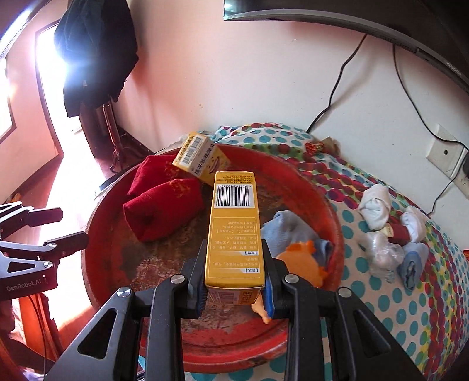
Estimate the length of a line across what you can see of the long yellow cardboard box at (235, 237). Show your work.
Actual size ≈ 2.8 cm
Edges: (207, 237), (260, 237)
Size in pixels = 260 - 207 = 53 px
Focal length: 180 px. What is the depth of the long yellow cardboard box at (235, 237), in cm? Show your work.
Distance from the camera = focal length × actual size / size in pixels = 180 × 2.8 / 53 = 9.5 cm
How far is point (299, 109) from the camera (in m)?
0.38
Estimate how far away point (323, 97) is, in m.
0.32
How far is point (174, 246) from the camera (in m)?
0.20
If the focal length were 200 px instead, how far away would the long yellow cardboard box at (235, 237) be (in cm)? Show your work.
Distance from the camera = focal length × actual size / size in pixels = 200 × 2.8 / 53 = 10.6 cm
